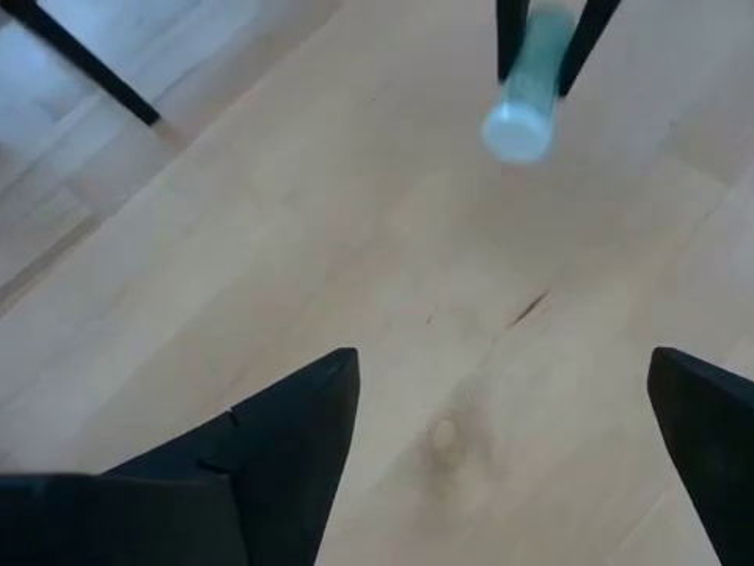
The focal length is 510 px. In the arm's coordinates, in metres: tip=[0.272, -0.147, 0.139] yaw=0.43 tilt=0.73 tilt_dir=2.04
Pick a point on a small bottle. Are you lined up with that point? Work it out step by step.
Small bottle: pixel (519, 128)
Where the gripper would land if lowered straight down: (488, 441)
Offset right in the image ≈ 0.012 m
Offset up in the image ≈ 0.106 m
Image right, in the arm's axes = (cos(yaw), sin(yaw)) = (cos(0.43), sin(0.43)) = (0.909, 0.417)
Image up, in the arm's axes = (-sin(yaw), cos(yaw)) = (-0.417, 0.909)
Move = offset right × image right + offset up × image up = 0.012 × (0.909, 0.417) + 0.106 × (-0.417, 0.909) = (-0.033, 0.101) m
Target = tip + move = (0.272, -0.147) + (-0.033, 0.101) = (0.239, -0.046) m
Distance to move = √((-0.033)² + 0.101²) = 0.106 m
Lined up (within 0.02 m)? 0.106 ≥ 0.02, so no
